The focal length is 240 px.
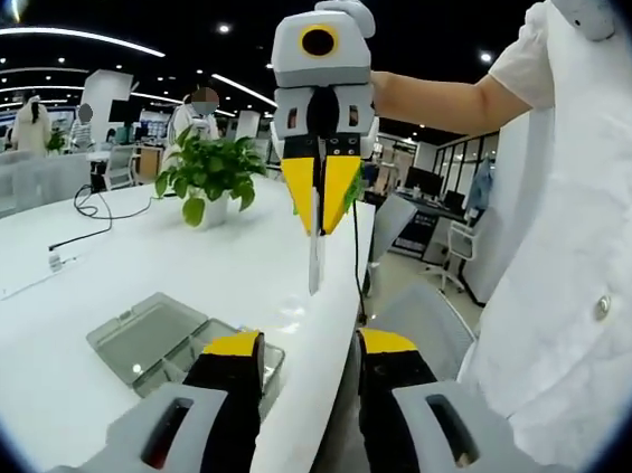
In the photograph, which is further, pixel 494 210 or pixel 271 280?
pixel 494 210

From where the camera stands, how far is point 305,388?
0.269 m

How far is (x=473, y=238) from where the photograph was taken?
197.3cm

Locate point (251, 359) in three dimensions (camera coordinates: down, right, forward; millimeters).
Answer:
(47, -24, 79)

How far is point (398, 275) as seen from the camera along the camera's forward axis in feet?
7.696

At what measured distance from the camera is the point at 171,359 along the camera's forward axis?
0.709 feet

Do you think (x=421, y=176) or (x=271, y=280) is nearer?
(x=271, y=280)

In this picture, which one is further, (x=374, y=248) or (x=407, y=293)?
(x=374, y=248)

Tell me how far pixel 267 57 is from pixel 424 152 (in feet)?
14.022

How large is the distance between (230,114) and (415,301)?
6264 mm

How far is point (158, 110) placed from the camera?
420.1 cm

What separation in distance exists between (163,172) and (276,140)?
0.615 m

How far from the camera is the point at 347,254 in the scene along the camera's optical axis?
749 mm

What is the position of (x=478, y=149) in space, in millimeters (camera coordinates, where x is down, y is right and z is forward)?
(-1706, 3280, 3679)

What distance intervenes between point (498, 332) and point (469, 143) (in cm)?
553.2

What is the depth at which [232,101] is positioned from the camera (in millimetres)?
5033

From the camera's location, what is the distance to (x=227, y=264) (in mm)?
530

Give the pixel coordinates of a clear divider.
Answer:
(313, 268)
